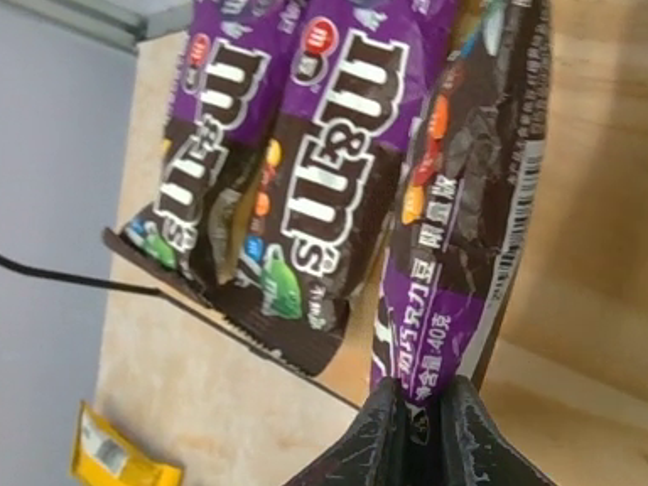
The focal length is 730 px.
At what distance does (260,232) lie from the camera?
231 mm

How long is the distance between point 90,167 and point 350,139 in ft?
1.797

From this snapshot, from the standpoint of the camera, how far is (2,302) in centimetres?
66.4

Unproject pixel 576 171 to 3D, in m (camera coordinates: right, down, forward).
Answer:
(0.064, -0.018, 0.178)

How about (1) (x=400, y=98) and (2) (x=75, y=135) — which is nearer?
(1) (x=400, y=98)

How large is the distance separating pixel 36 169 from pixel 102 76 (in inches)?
4.26

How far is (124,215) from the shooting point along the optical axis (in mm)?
669

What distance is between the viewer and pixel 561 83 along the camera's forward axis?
0.608 feet

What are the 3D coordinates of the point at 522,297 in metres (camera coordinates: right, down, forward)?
(0.051, 0.014, 0.183)

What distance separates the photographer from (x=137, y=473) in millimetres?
556

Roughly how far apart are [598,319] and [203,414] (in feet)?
1.384

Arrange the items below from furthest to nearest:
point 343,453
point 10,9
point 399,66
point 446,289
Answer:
point 10,9 > point 399,66 > point 446,289 > point 343,453

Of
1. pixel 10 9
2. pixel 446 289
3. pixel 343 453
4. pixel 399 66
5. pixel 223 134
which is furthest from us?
pixel 10 9

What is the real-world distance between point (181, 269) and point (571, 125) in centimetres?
14.1

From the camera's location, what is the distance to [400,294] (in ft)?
0.415

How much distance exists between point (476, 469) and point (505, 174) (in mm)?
51

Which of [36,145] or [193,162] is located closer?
[193,162]

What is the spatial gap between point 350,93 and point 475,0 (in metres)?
0.044

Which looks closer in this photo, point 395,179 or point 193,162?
point 395,179

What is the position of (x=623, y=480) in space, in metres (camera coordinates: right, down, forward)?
(0.068, 0.054, 0.156)

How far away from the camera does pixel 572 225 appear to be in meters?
0.176

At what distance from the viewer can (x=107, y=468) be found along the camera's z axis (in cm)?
57.1

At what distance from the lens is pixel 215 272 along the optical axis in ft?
0.834
